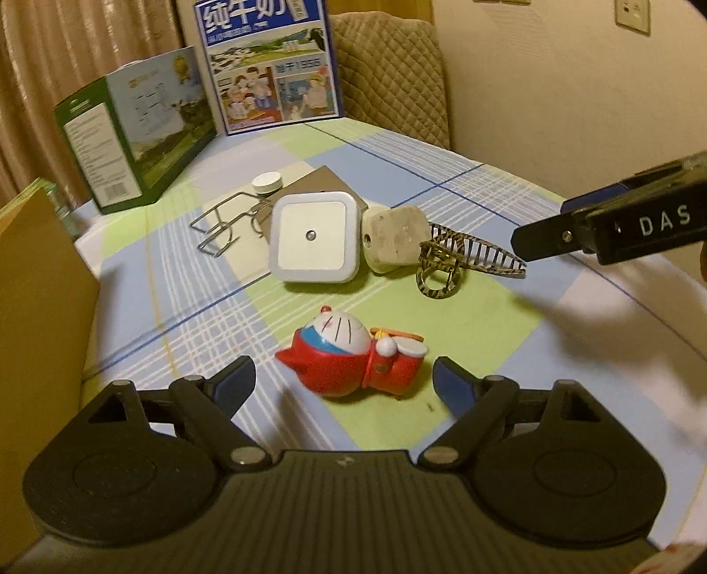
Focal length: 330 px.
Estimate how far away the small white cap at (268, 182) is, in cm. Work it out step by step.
Real size ≈ 3.0 cm
Edge pixels: (254, 189), (281, 177)
Size in the image = √((281 - 254)² + (189 - 177)²) = 30 px
Depth = focal length × real size / size in the image = 330 × 3.0 / 30 = 33.0 cm
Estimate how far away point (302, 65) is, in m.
0.468
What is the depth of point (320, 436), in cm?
16.3
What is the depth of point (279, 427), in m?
0.169
